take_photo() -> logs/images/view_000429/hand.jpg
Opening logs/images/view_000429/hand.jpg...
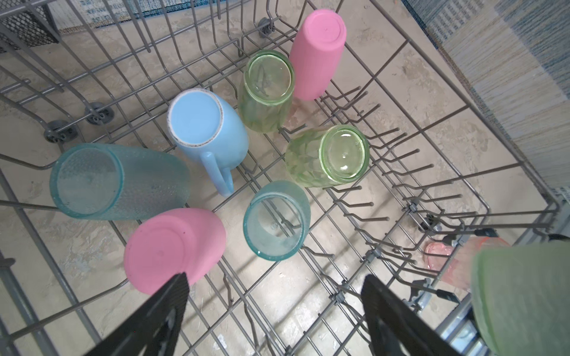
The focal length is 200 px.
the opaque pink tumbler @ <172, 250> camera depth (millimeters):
165
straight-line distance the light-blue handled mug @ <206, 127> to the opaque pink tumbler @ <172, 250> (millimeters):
110
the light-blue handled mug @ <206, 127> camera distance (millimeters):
200
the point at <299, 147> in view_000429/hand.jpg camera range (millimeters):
260
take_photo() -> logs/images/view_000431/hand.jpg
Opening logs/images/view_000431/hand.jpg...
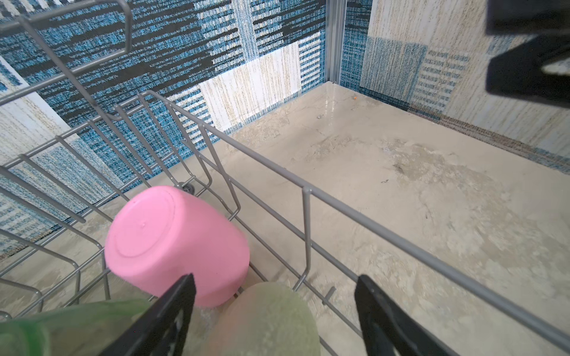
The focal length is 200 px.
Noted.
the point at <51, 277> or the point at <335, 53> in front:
point at <51, 277>
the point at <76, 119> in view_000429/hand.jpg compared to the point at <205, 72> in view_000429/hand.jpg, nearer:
point at <76, 119> in view_000429/hand.jpg
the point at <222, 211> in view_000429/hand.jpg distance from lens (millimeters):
318
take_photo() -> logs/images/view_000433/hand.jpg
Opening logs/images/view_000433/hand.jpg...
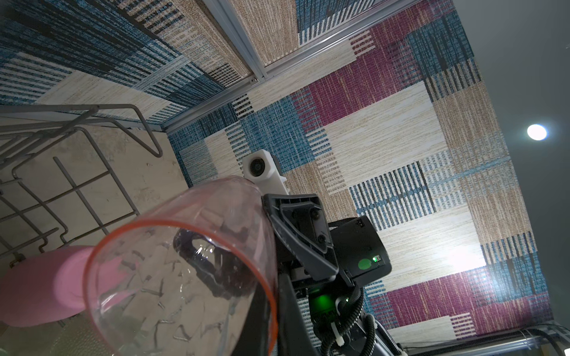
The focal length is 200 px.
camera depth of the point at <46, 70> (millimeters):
319
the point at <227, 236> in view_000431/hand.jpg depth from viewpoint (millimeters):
168
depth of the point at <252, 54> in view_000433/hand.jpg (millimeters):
465
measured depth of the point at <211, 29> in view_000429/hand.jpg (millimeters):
405
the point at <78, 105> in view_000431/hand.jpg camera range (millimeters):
307
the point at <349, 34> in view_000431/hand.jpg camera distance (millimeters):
484
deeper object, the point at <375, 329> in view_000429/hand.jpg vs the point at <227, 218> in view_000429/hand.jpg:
point at <227, 218> in view_000429/hand.jpg
